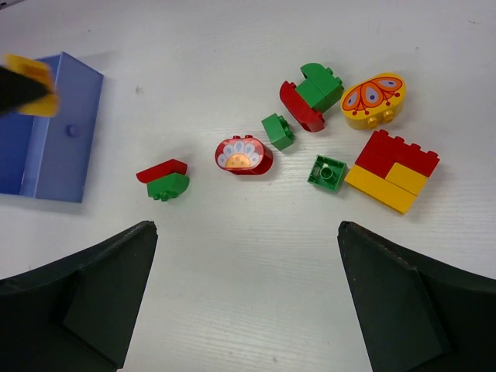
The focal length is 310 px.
If the small green brick at (x=167, y=187) were shoved straight toward the red-and-yellow block at (x=398, y=189), which way would it slide in the camera's view, left or right?
right
If the gripper moved sideways into the red-and-yellow block at (x=398, y=189), which side of the gripper, left or right, would lead into the contact, as the camera sees it?
right
